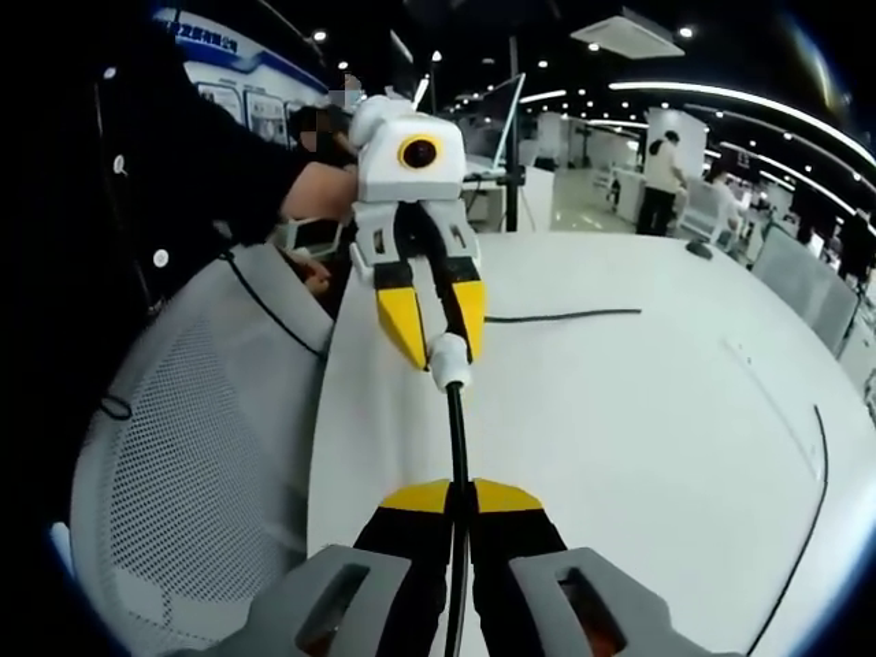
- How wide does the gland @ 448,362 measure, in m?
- 0.020 metres
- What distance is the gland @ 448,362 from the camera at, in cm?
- 14.6 centimetres
